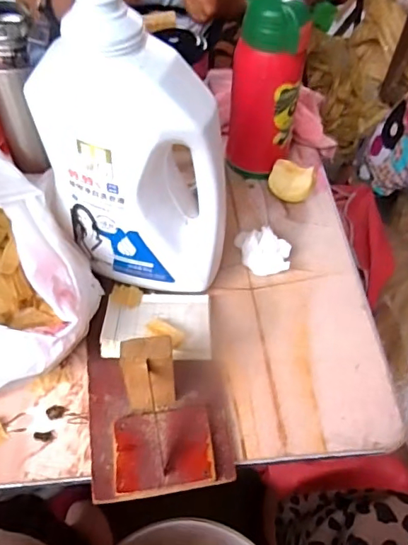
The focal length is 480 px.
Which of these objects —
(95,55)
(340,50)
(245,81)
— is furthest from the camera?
(340,50)

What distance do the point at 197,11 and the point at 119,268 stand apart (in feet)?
1.582

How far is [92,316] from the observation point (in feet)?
1.487

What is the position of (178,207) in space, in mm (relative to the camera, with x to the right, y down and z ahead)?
(-23, -60, 450)

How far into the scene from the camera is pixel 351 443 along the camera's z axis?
0.420 metres

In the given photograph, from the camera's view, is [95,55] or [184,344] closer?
[95,55]

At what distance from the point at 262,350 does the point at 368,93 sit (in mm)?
1199

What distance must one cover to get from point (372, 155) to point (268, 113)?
520 mm

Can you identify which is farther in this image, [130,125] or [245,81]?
[245,81]

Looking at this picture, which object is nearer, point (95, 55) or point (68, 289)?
point (95, 55)

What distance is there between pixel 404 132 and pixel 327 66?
1.723 ft

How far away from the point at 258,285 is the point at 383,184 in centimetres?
63.8

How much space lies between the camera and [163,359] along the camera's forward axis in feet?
1.158

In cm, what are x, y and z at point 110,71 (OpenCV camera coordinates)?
(-6.4, -13.8, 34.7)

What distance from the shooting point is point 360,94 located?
1.428 m

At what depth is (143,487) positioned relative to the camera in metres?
0.369

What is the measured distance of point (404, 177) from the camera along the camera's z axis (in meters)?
1.006

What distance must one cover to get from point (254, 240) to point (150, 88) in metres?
0.226

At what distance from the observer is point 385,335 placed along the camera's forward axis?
2.586ft

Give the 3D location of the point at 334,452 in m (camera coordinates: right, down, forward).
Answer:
(0.118, 0.163, 0.414)

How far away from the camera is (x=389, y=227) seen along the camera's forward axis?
1145 millimetres

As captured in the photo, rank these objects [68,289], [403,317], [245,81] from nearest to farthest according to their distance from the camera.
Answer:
1. [68,289]
2. [245,81]
3. [403,317]

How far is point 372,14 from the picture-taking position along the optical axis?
1.395 meters
